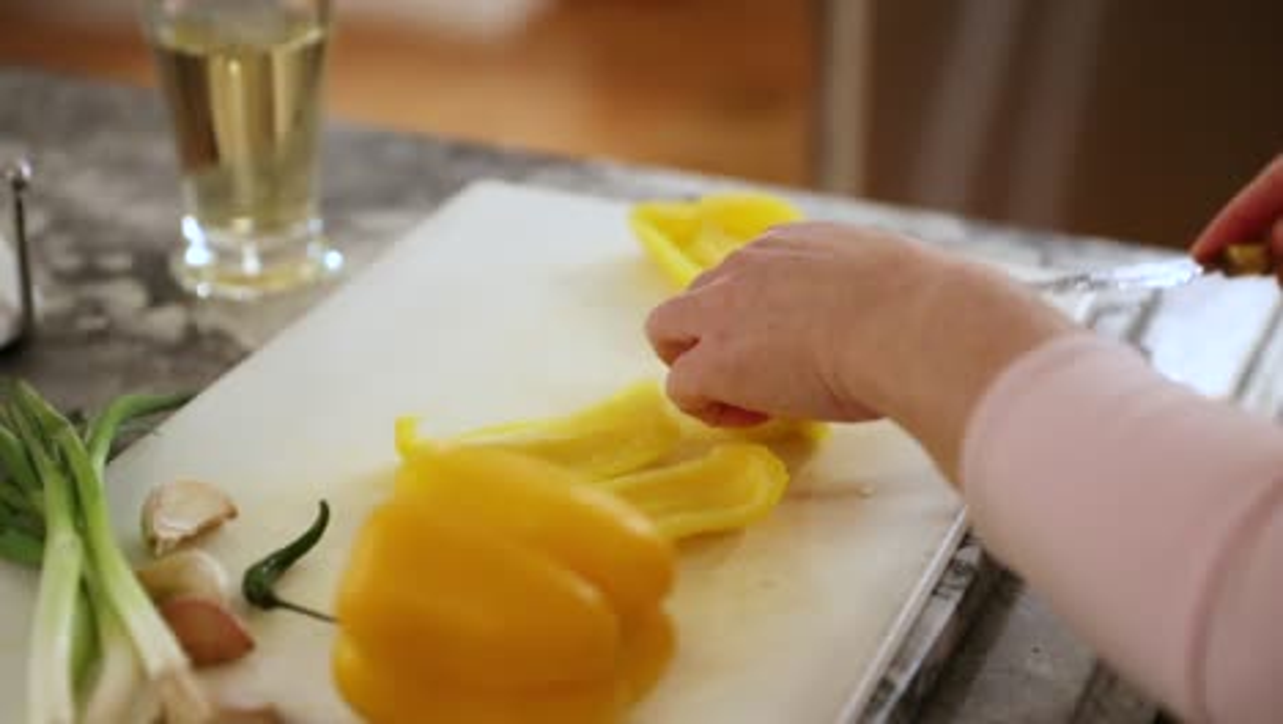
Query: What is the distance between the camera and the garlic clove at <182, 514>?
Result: 0.795 metres
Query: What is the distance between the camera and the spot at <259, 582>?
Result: 0.764 metres
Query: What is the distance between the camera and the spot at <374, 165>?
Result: 1.129 metres
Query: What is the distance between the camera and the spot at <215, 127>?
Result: 0.968 metres
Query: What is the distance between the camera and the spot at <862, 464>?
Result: 0.839 metres
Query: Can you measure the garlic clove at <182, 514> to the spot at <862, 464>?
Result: 0.203 metres
